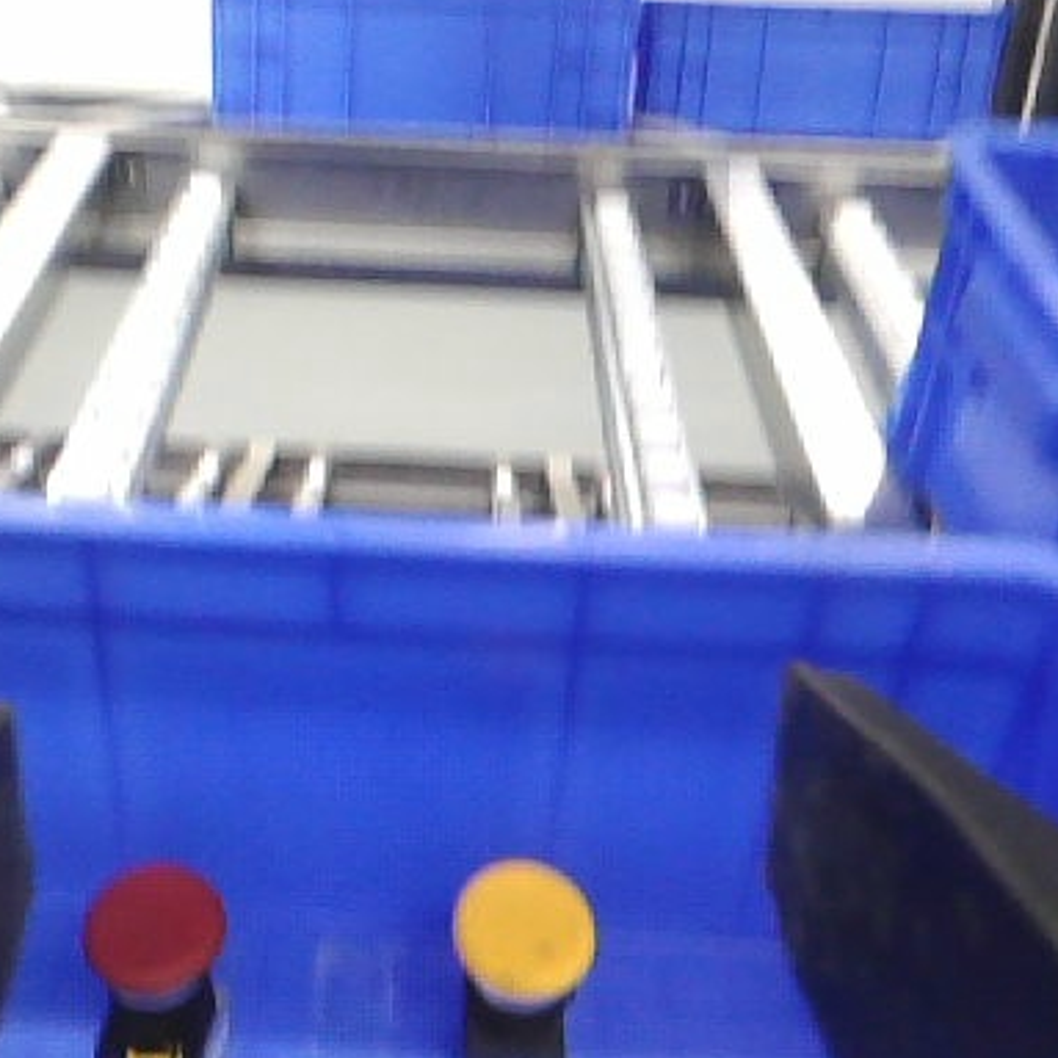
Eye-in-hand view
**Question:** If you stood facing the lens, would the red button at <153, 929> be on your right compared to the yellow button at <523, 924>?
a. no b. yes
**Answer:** b

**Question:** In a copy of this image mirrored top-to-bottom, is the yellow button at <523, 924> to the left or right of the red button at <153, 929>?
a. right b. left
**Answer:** a

